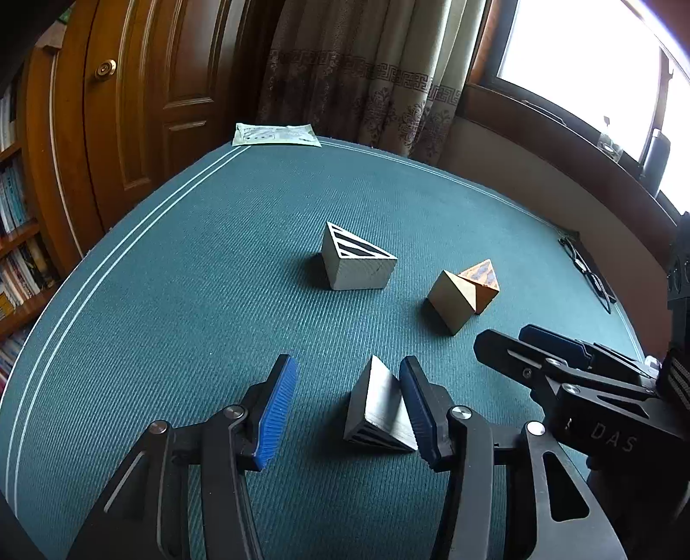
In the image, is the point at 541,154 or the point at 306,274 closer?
the point at 306,274

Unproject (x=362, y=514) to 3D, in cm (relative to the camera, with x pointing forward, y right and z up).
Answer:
(9.1, 0.8, -10.3)

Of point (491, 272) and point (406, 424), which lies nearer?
point (406, 424)

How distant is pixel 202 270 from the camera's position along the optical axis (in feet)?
0.552

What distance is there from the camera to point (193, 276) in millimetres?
163

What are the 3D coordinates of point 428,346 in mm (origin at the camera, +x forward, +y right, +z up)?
(166, 55, -36)

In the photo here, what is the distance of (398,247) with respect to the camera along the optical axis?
0.766 ft

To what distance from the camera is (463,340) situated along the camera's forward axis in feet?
0.578

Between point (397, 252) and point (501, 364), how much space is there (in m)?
0.141

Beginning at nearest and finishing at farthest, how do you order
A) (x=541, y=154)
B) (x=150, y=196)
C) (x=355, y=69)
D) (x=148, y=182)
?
(x=150, y=196)
(x=541, y=154)
(x=355, y=69)
(x=148, y=182)

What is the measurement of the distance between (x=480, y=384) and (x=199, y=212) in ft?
0.890

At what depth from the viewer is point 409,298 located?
193 mm

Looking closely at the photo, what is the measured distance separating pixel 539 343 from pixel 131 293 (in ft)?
0.940

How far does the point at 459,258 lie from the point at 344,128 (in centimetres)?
60.8

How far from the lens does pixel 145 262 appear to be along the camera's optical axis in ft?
0.526

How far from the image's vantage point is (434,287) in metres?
0.187

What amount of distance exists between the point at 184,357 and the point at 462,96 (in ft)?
2.624

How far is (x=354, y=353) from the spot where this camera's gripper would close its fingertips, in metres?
0.022

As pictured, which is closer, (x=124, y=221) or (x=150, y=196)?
(x=124, y=221)

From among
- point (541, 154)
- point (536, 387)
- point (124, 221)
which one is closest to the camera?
point (536, 387)

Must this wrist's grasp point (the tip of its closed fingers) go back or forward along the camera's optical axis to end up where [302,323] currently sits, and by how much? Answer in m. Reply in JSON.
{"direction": "forward", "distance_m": 0.028}

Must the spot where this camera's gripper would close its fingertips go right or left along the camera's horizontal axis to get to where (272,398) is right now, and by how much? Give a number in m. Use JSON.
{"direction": "left", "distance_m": 0.025}

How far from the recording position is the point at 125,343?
0.117 m

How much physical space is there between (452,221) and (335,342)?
0.234 m

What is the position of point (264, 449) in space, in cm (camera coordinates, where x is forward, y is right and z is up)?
(6.6, -2.4, -4.7)

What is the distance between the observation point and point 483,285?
176 millimetres

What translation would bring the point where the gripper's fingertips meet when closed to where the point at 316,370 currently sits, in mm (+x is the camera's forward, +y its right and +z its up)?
(9, -15, -8)
